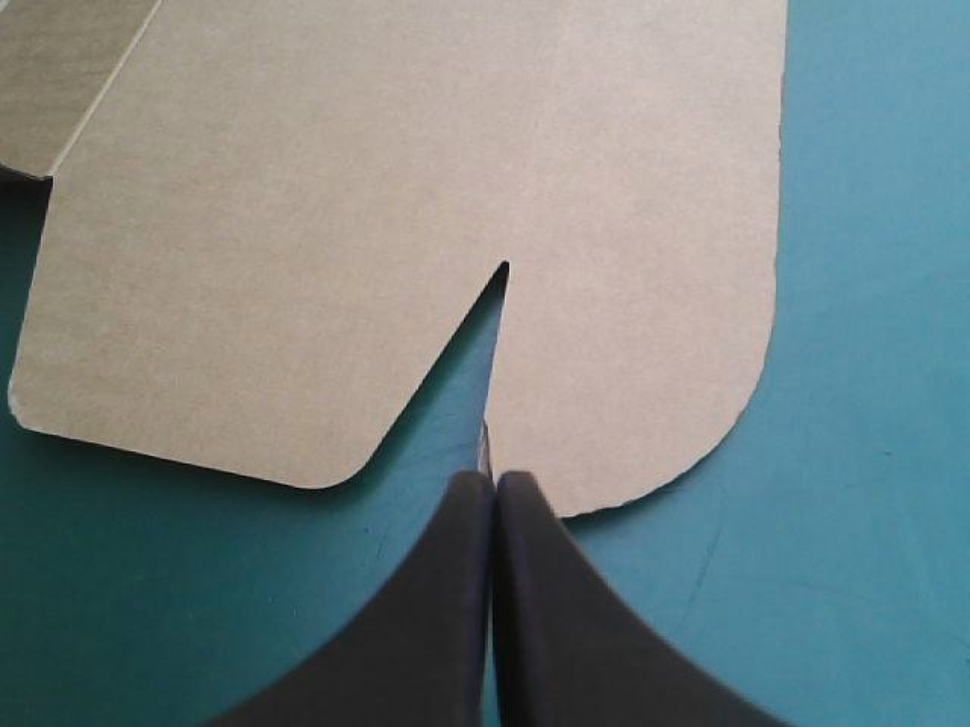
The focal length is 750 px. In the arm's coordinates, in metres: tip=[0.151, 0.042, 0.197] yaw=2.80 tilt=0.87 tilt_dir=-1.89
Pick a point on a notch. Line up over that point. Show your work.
Notch: at (499, 273)
Where the gripper would land: (495, 628)
Gap right in the image: about 0.001 m
Gap up in the image: about 0.126 m
Image right, in the arm's axes = (cos(yaw), sin(yaw)) = (cos(2.80), sin(2.80)) = (-0.942, 0.335)
Image up, in the arm's axes = (-sin(yaw), cos(yaw)) = (-0.335, -0.942)
Move = gap right * image right + gap up * image up = 0.001 * (-0.942, 0.335) + 0.126 * (-0.335, -0.942) = (-0.043, -0.118) m
Target = tip + move = (0.151, 0.042) + (-0.043, -0.118) = (0.108, -0.076) m
Distance to move = sqrt((-0.043)^2 + (-0.118)^2) = 0.126 m
Already lined up (within 0.02 m)? 0.126 >= 0.02, so no
